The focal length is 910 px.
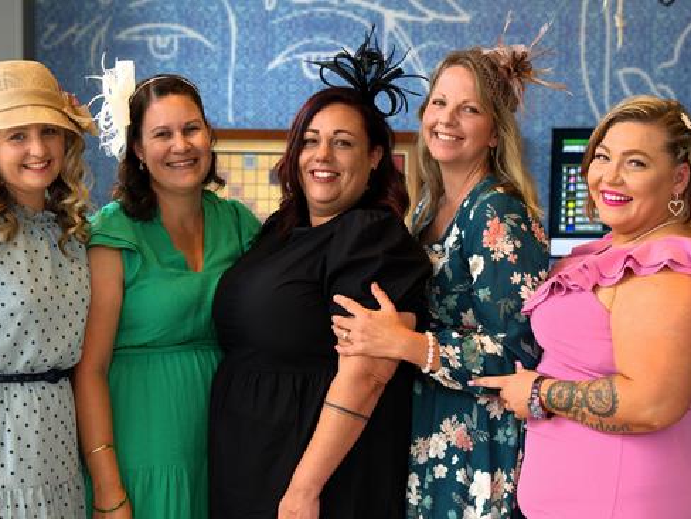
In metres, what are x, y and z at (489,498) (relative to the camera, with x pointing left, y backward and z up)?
(-0.31, -1.99, -0.52)

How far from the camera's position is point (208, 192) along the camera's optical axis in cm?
243

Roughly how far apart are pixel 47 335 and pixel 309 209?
680 mm

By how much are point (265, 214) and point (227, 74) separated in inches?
32.6

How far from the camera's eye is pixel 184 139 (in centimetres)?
220

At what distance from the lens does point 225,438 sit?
2.07 metres

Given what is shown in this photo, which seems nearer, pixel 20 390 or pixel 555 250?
pixel 20 390

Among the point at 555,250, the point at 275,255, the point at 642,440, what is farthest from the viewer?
the point at 555,250

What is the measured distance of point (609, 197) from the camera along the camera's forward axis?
186cm

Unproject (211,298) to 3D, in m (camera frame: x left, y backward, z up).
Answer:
(0.32, -2.17, -0.09)

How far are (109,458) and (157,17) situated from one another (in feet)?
11.8

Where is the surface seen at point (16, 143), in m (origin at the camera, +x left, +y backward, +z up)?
(0.71, -1.96, 0.25)

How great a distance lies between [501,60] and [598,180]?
444mm

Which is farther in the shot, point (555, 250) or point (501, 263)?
point (555, 250)

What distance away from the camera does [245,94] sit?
520 cm

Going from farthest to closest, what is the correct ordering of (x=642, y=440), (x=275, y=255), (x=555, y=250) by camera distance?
(x=555, y=250) > (x=275, y=255) > (x=642, y=440)

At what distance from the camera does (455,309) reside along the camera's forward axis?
2053mm

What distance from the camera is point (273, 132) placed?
516cm

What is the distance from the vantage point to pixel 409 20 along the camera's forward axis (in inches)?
206

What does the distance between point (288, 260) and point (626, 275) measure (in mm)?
727

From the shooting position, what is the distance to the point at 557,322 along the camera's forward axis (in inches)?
72.8

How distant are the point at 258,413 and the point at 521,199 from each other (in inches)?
30.0
